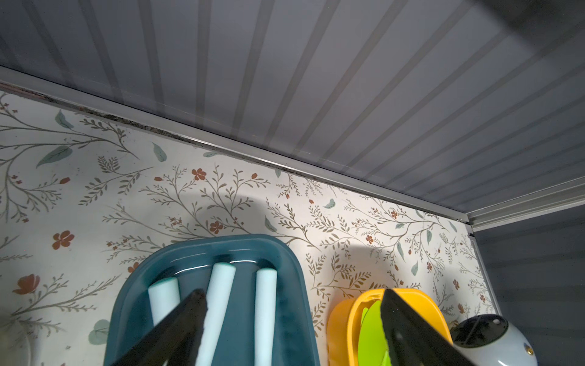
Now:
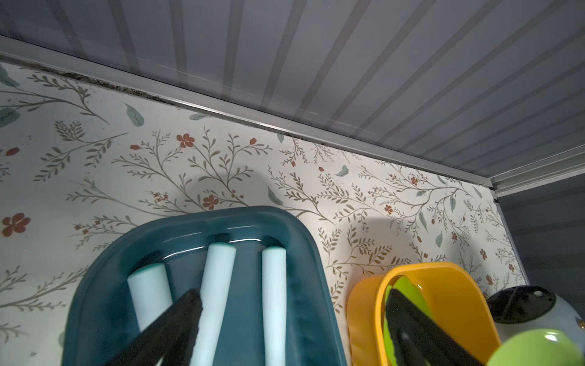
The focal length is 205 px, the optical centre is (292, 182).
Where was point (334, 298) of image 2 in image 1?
[316, 317]
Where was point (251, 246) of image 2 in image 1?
[248, 267]
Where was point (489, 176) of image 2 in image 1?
[466, 212]
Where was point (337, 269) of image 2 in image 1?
[321, 291]
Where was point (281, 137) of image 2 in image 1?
[279, 172]
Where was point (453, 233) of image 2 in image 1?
[428, 264]
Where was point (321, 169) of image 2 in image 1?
[311, 202]
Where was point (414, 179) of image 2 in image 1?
[394, 213]
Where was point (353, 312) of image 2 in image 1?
[332, 329]
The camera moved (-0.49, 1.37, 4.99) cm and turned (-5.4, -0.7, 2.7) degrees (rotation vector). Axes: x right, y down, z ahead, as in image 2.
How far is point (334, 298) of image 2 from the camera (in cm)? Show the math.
In image 1: (316, 317)
Lens distortion: small, but non-square pixels can throw off triangulation
Depth ≈ 24.0 cm
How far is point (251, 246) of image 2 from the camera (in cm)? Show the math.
In image 1: (248, 267)
Lens distortion: small
With the camera's turn undone = (248, 267) rotated by (5.4, 0.7, -2.7) degrees = (256, 247)
Shift in x = 256 - 251 = 5 px, too small to triangulate
Depth ≈ 22.1 cm
